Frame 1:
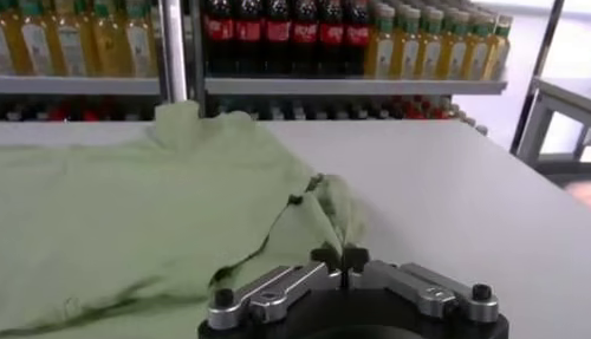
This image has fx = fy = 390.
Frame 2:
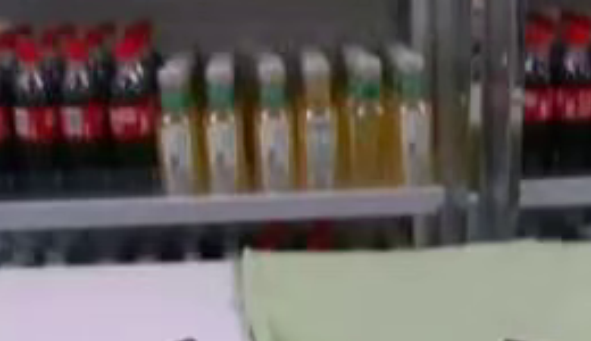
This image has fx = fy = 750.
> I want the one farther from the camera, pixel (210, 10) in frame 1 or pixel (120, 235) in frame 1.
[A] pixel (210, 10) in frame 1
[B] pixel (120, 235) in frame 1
A
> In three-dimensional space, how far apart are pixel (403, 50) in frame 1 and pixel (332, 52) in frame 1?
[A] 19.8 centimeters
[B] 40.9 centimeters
A
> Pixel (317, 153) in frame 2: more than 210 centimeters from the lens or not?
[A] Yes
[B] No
B
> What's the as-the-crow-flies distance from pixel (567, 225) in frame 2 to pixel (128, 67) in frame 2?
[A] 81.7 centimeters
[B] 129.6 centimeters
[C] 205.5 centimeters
A
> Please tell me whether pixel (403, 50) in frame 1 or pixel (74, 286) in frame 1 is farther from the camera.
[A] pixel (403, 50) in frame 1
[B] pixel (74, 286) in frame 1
A
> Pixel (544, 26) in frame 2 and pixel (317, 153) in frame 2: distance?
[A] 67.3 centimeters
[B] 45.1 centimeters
B
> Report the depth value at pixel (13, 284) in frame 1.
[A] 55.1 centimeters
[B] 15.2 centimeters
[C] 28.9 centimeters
C
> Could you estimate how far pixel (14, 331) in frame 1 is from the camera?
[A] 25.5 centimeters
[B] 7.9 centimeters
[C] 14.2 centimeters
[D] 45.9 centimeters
A
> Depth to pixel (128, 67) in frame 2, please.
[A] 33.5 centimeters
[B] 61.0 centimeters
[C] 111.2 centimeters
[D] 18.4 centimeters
C
